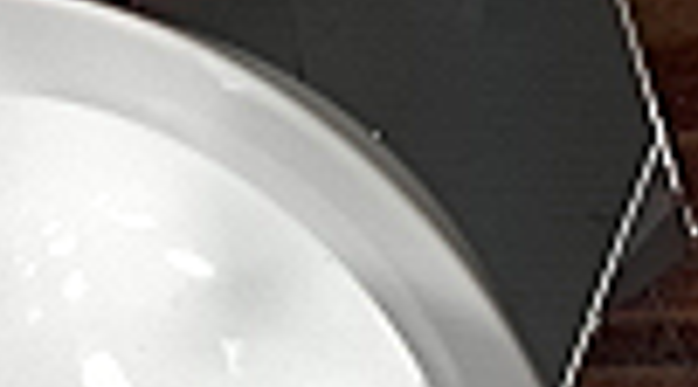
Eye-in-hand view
Question: What distance is the point at (404, 176) from the camera at?
A) 8.1 centimeters B) 5.2 centimeters C) 12.4 centimeters
Answer: C) 12.4 centimeters

Question: What's the camera's distance to the point at (521, 376)?
A) 6.8 centimeters B) 21.2 centimeters C) 3.8 centimeters D) 12.0 centimeters
Answer: D) 12.0 centimeters

Question: the depth at the point at (183, 342)?
A) 15.8 centimeters B) 10.9 centimeters
Answer: A) 15.8 centimeters

Question: How far apart, point to point, are the point at (355, 224) and the point at (183, 342)?
A) 2.9 centimeters B) 6.3 centimeters
Answer: B) 6.3 centimeters

Question: the depth at the point at (100, 314)?
A) 15.8 centimeters B) 6.2 centimeters C) 9.9 centimeters
Answer: A) 15.8 centimeters

Question: Checking: how far is the point at (535, 120) from my camera right now?
A) 23.4 centimeters B) 39.1 centimeters C) 14.0 centimeters
Answer: B) 39.1 centimeters

